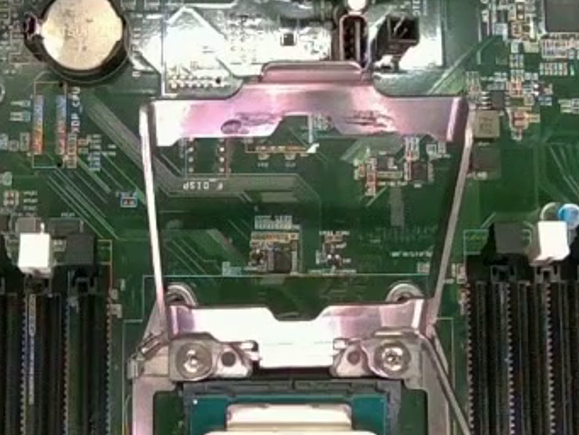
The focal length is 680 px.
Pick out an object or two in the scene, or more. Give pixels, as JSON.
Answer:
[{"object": "cover", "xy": [301, 112]}]

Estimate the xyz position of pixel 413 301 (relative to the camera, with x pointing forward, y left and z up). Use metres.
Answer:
(0.166, -0.030, -0.020)

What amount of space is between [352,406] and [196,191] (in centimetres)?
6.3

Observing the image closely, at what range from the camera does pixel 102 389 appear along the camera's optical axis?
15.7 cm

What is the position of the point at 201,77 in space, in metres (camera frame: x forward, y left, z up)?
(0.167, 0.022, 0.035)

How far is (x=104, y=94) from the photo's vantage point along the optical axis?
0.164m

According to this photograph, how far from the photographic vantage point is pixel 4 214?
16.0 cm

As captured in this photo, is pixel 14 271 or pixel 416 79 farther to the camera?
pixel 416 79

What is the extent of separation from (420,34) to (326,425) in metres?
0.099

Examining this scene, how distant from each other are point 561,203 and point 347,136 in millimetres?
56

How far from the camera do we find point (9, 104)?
0.532ft

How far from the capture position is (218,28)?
0.552 feet

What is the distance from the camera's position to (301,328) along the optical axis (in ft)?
0.527

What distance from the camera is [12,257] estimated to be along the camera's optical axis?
0.504 ft

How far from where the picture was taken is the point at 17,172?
16.1 cm

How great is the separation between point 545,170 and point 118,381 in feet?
0.386
